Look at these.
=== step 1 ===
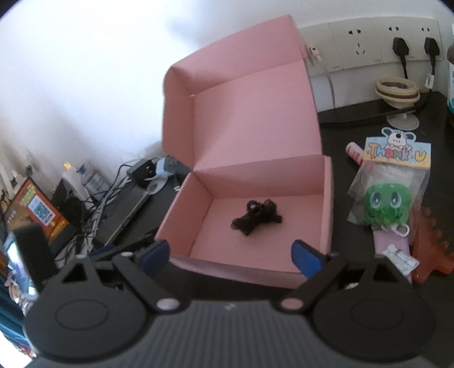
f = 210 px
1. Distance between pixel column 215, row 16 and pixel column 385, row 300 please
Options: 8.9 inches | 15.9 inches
15.9 inches
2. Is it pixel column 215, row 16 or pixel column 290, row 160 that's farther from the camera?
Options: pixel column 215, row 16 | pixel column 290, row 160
pixel column 215, row 16
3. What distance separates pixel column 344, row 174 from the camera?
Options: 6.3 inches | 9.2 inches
9.2 inches
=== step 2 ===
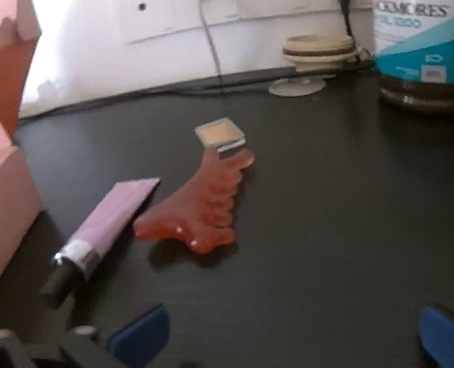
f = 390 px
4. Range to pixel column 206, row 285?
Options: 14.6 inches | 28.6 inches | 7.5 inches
7.5 inches
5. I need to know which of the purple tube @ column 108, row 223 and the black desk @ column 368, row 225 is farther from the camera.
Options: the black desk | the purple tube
the purple tube
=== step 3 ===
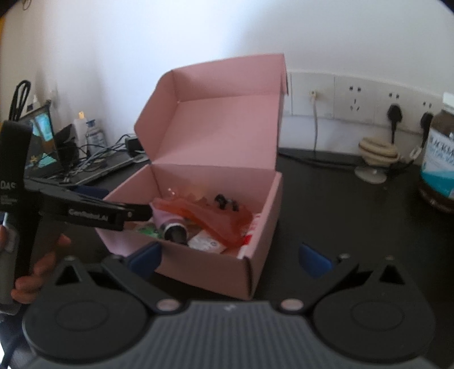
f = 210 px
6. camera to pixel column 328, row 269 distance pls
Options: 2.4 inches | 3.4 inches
3.4 inches
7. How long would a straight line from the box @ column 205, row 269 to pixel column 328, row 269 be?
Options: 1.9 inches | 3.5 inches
3.5 inches
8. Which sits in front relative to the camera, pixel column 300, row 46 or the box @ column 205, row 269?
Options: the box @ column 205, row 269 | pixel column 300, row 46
the box @ column 205, row 269
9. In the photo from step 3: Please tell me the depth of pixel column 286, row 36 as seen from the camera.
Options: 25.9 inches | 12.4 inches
12.4 inches
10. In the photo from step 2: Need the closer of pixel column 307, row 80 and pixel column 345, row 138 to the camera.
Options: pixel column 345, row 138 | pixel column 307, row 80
pixel column 345, row 138
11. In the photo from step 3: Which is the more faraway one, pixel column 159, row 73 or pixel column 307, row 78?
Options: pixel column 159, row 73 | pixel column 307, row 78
pixel column 159, row 73
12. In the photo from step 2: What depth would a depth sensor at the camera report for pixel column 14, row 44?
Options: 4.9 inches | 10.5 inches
10.5 inches
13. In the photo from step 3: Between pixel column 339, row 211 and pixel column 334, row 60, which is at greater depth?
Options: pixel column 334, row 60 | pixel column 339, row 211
pixel column 334, row 60
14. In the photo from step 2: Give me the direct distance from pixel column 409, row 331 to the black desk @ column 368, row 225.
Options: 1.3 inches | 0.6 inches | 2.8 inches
2.8 inches
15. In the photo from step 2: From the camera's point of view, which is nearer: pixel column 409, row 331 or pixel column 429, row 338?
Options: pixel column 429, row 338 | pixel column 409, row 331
pixel column 429, row 338
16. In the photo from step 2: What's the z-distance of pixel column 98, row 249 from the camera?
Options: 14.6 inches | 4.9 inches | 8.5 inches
8.5 inches
